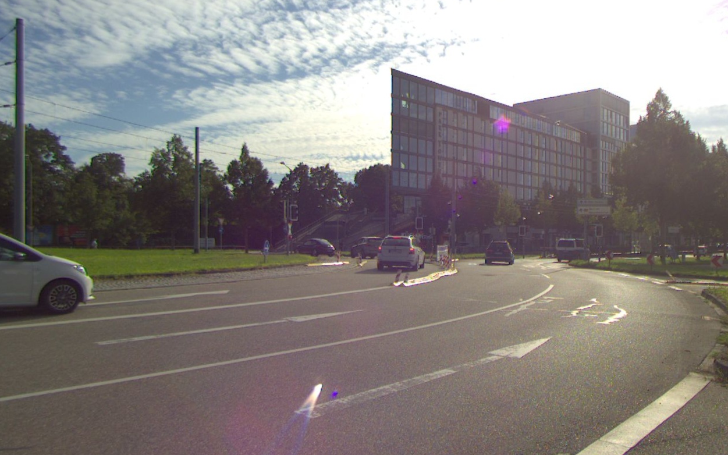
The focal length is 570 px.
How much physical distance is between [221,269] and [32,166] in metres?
74.7

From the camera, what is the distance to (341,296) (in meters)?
12.7

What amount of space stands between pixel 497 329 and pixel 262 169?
6213cm

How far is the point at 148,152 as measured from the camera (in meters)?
71.8

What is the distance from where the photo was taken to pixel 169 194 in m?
67.7

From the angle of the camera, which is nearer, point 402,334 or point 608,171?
point 402,334

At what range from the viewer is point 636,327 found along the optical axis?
29.8 ft

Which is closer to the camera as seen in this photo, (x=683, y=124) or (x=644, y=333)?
(x=644, y=333)

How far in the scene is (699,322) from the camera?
9.79 m

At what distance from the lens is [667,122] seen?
1849 inches

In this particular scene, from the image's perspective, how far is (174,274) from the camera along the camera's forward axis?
16905mm

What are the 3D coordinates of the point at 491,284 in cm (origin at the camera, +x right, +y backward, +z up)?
(371, -1633, -158)

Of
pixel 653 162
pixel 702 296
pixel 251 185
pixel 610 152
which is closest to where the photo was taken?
pixel 702 296

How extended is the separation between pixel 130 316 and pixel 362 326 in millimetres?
3747

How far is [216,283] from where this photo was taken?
49.5 ft

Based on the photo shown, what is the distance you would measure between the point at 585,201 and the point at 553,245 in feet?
23.0

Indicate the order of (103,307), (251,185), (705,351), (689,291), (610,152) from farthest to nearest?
(251,185) → (610,152) → (689,291) → (103,307) → (705,351)

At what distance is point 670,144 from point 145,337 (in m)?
47.8

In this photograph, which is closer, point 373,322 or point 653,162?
point 373,322

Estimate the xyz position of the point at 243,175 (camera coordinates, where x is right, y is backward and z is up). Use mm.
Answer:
(-13651, -68157, 5706)

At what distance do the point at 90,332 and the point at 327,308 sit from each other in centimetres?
405

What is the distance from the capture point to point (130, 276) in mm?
15968

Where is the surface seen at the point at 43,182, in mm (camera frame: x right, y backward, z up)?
(-41931, -81474, 5579)
